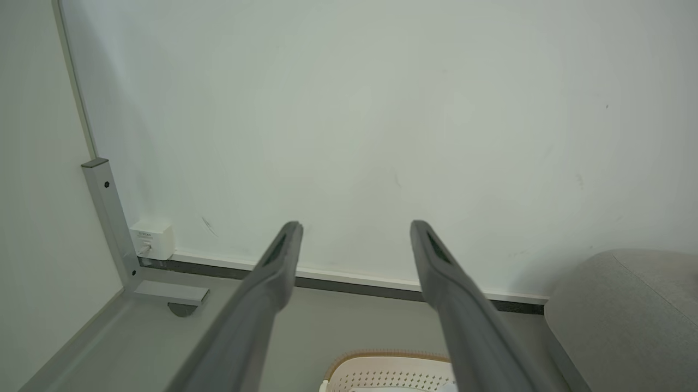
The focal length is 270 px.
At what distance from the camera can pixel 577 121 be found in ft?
1.73

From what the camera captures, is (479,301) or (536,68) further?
(536,68)

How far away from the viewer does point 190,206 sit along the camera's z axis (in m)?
0.64

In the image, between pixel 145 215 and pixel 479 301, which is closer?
pixel 479 301

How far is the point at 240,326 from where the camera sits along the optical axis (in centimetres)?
6.6

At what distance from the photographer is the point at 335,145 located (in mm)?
564

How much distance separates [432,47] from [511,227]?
1.503 ft

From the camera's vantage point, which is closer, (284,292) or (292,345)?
(284,292)

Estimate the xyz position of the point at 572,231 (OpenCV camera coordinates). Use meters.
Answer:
(0.566, 0.103, 0.641)

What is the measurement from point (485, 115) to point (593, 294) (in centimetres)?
41.8

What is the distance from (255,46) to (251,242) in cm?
44.7

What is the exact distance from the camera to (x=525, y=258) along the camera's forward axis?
68.1cm

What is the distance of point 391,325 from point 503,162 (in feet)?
1.52

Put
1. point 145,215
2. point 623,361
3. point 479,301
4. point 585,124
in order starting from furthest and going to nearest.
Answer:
point 145,215
point 585,124
point 623,361
point 479,301

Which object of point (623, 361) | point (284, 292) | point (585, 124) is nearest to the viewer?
point (284, 292)

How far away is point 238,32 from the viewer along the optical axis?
47.8 cm

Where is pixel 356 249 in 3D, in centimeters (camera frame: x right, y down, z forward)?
(3.0, 15.3, 67.9)

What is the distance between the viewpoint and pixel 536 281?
0.71m

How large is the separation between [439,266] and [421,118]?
19.84 inches

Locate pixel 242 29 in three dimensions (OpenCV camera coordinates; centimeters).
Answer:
(-18.4, -29.1, 47.6)

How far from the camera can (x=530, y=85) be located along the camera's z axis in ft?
1.65

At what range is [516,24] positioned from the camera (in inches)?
18.08

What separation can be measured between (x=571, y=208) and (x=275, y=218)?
0.71 m
